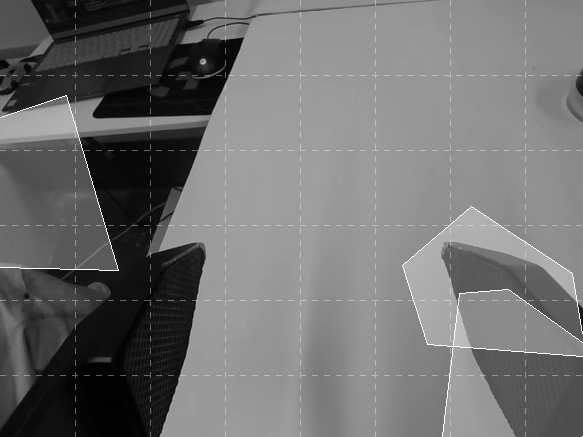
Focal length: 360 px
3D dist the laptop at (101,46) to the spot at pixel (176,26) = 17.3 cm
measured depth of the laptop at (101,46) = 73.5 cm
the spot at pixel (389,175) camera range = 23.6 cm
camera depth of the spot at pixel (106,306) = 6.2 cm
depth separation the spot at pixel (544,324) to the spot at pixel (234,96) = 26.1 cm
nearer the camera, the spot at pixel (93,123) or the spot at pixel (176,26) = the spot at pixel (93,123)
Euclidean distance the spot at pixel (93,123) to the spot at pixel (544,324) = 68.9 cm
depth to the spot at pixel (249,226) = 23.7 cm
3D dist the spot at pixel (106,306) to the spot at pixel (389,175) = 20.4 cm
